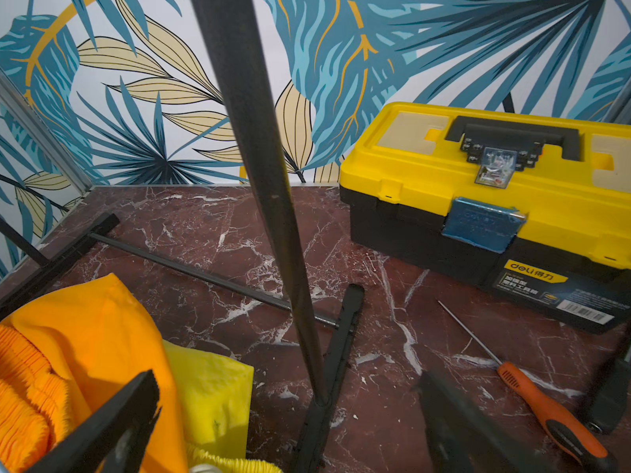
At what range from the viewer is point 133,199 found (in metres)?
0.64

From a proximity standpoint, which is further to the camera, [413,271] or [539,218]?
[413,271]

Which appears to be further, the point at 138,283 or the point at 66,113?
the point at 66,113

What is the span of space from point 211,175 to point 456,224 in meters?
0.56

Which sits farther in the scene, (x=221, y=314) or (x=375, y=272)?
(x=375, y=272)

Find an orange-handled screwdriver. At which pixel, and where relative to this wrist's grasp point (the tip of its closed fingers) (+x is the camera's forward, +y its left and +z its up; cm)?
(543, 409), offset (21.4, -24.5, -11.8)

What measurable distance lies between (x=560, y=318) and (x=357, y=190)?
0.29 metres

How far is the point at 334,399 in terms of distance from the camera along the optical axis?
32.6 cm

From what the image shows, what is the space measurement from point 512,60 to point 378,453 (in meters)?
0.56

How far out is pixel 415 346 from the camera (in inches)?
14.78

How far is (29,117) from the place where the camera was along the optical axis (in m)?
0.57

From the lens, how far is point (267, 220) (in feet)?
0.38

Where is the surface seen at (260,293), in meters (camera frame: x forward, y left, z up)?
(0.423, 0.091, -0.085)

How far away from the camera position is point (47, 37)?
1.528 ft

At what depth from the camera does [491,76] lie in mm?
471

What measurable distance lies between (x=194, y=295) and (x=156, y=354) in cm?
21.8

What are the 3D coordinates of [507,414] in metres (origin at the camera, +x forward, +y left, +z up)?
(0.325, -0.210, -0.184)

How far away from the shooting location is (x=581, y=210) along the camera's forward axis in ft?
0.92
